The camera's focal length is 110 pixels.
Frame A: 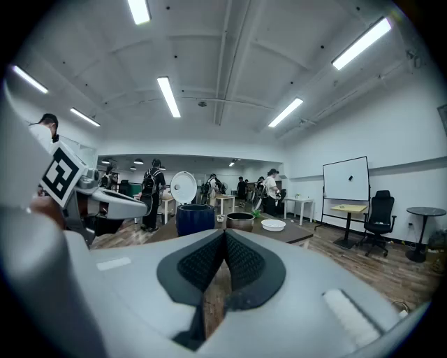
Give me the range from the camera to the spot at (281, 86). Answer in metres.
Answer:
1.85 metres
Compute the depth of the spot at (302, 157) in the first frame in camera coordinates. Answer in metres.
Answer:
3.07 metres
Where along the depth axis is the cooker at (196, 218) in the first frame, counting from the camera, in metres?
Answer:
0.63 metres
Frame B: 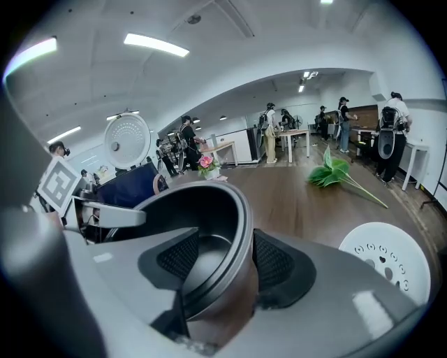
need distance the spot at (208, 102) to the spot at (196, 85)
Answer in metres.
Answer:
0.67 metres
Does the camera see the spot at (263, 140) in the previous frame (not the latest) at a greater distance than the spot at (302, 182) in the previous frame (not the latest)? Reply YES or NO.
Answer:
YES
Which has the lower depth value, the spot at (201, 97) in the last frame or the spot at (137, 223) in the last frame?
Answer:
the spot at (137, 223) in the last frame
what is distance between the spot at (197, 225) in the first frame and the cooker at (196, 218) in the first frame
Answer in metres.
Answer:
0.04 metres
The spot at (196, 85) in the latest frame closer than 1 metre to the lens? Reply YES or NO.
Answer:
NO
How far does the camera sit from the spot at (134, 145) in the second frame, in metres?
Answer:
0.39 metres
